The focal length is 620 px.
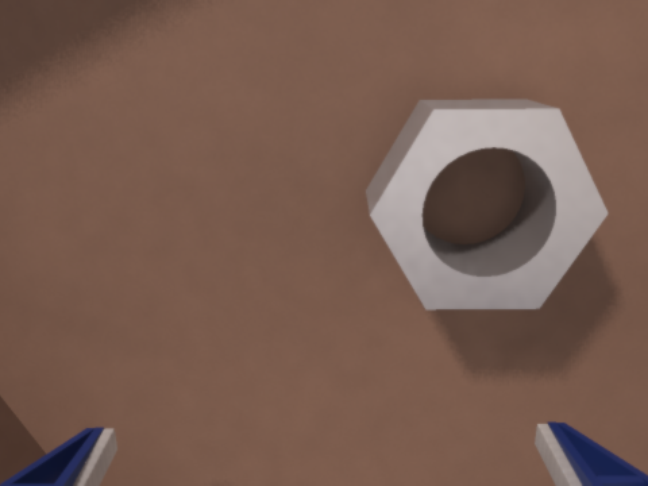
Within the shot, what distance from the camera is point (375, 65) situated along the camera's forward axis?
12.6 centimetres

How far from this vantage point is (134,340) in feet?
0.481

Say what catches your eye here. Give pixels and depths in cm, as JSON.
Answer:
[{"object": "nut", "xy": [528, 238], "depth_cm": 12.3}, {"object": "tray", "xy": [258, 267], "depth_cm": 14.0}]

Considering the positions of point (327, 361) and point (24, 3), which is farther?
point (327, 361)

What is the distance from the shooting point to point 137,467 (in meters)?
0.158

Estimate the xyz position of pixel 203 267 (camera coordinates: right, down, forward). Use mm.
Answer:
(-27, 6, 141)

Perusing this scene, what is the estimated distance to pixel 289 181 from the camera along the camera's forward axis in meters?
0.134

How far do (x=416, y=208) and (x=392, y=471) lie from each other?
0.253 ft

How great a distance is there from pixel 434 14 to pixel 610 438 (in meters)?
0.111

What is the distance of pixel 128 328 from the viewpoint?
14.6 cm

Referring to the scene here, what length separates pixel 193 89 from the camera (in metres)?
0.129

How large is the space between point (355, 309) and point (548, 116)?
0.199ft

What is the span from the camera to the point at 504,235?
133mm

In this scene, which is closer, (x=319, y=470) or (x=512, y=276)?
(x=512, y=276)

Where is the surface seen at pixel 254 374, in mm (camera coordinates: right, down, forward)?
(-17, 32, 149)

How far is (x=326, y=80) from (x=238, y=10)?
0.87 inches

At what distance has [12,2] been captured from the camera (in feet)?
0.408
